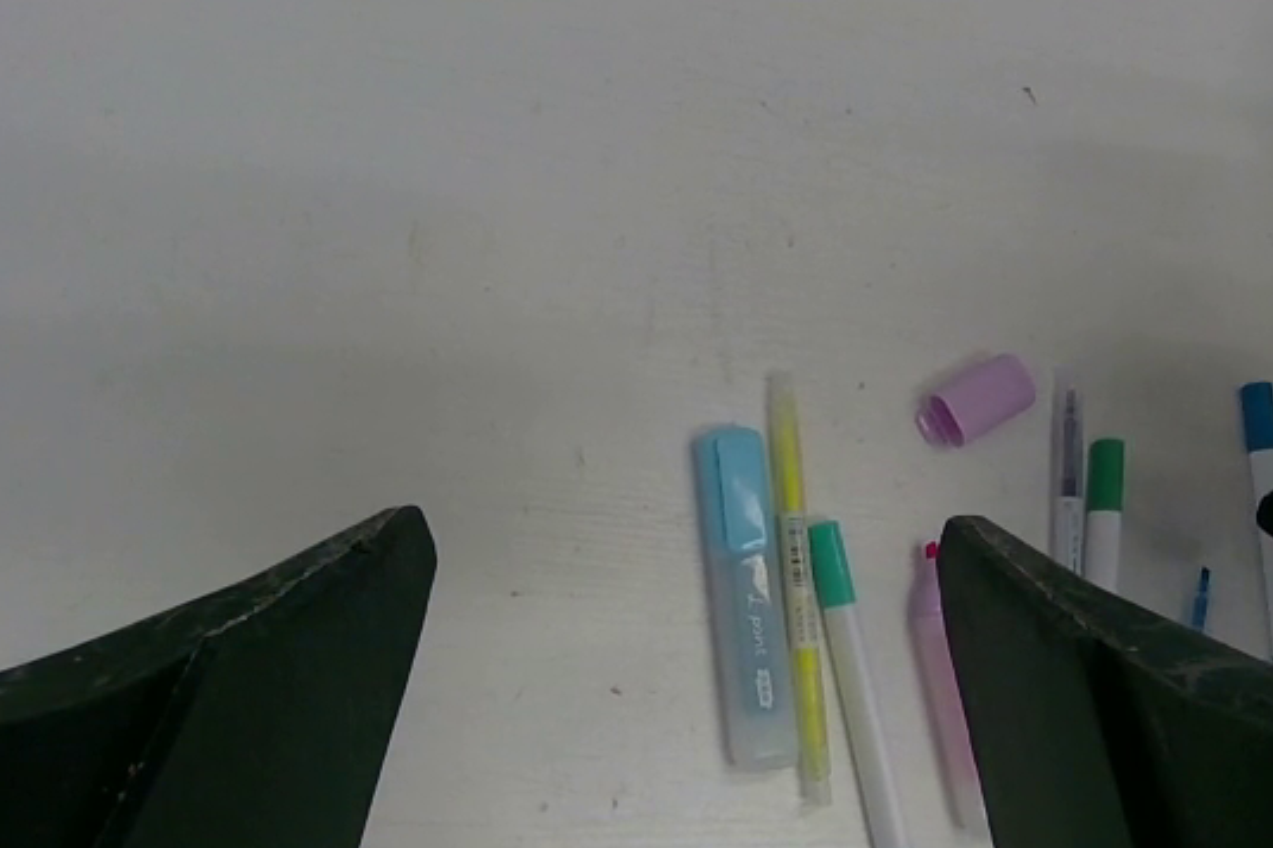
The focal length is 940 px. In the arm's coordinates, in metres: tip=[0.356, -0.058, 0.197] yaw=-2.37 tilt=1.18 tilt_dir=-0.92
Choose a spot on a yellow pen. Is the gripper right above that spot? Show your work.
Yellow pen: at (803, 616)
Where the gripper would land: (558, 619)
Error right in the image ≈ 0.086 m
Error up in the image ≈ 0.002 m
Image right, in the arm's axes = (cos(yaw), sin(yaw)) = (cos(-2.37), sin(-2.37)) = (-0.717, -0.697)
Image up, in the arm's axes = (-sin(yaw), cos(yaw)) = (0.697, -0.717)
Move = error right · image right + error up · image up = 0.086 · (-0.717, -0.697) + 0.002 · (0.697, -0.717) = (-0.060, -0.061) m
New position = tip + move = (0.356, -0.058) + (-0.060, -0.061) = (0.296, -0.119) m
Distance to move = √((-0.060)² + (-0.061)²) = 0.086 m
Lined up (within 0.02 m)? 0.086 ≥ 0.02, so no
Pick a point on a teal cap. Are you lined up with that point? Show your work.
Teal cap: at (830, 557)
Where the gripper would land: (558, 619)
Error right in the image ≈ 0.095 m
Error up in the image ≈ 0.023 m
Image right, in the arm's axes = (cos(yaw), sin(yaw)) = (cos(-2.37), sin(-2.37)) = (-0.717, -0.697)
Image up, in the arm's axes = (-sin(yaw), cos(yaw)) = (0.697, -0.717)
Move = error right · image right + error up · image up = 0.095 · (-0.717, -0.697) + 0.023 · (0.697, -0.717) = (-0.052, -0.083) m
New position = tip + move = (0.356, -0.058) + (-0.052, -0.083) = (0.304, -0.141) m
Distance to move = √((-0.052)² + (-0.083)²) = 0.098 m
Lined up (within 0.02 m)? 0.098 ≥ 0.02, so no
